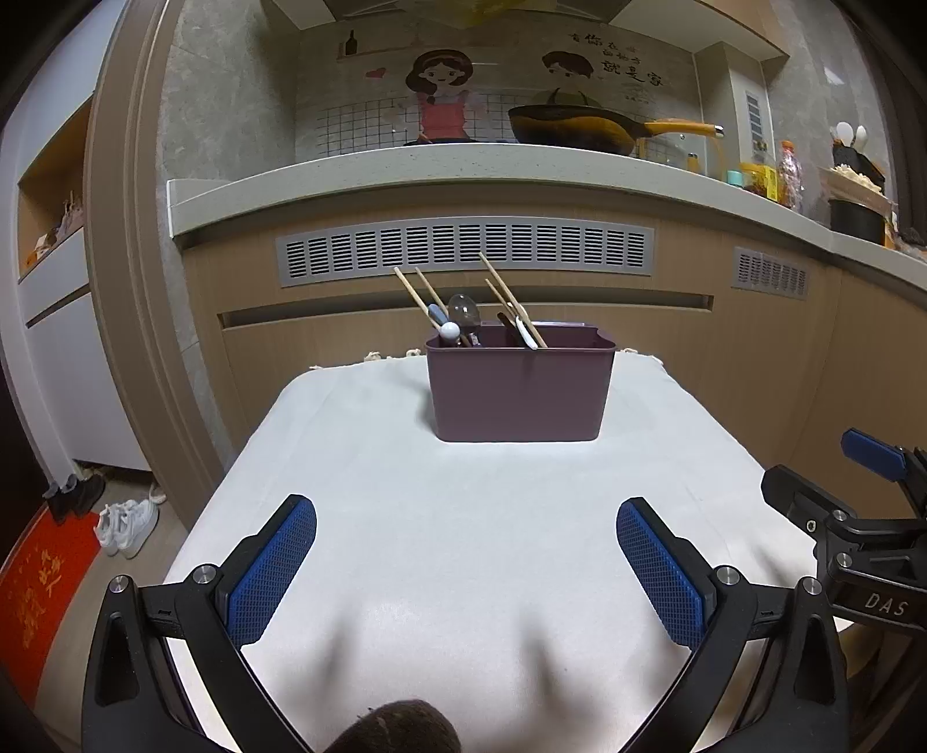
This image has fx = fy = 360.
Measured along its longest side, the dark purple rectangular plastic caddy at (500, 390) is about 17.7 centimetres.
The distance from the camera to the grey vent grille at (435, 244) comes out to 47.9 centimetres.
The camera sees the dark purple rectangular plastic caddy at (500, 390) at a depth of 34.3 centimetres.
